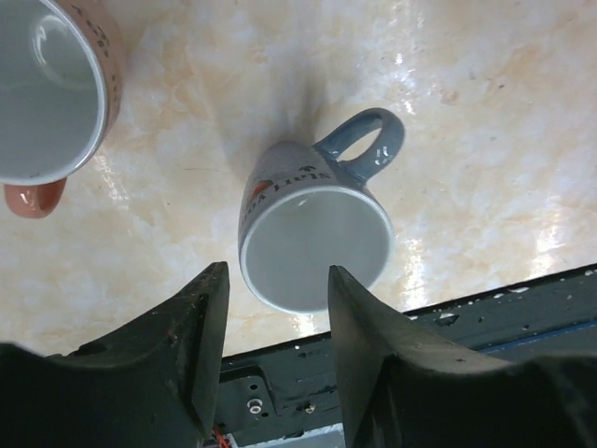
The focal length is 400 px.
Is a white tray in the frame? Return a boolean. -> false
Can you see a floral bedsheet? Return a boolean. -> false
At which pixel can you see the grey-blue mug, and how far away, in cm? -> (316, 234), 22.9 centimeters
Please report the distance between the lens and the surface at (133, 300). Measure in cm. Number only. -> 28.2
